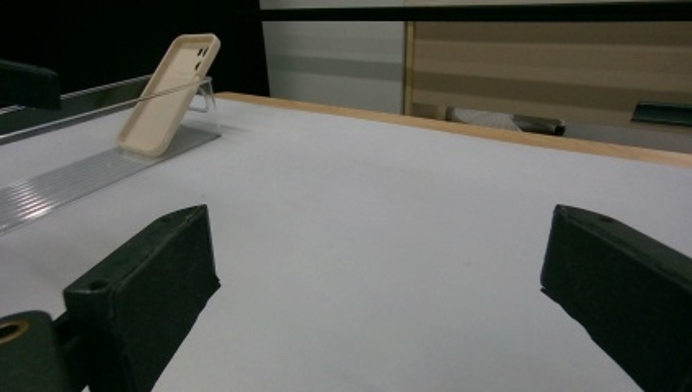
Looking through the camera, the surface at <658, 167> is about 33 centimeters away.
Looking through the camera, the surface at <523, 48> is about 125 centimeters away.
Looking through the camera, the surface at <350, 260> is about 24 centimeters away.
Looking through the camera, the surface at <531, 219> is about 27 centimeters away.
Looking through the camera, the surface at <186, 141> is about 42 centimeters away.
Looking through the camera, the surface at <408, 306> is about 21 centimeters away.
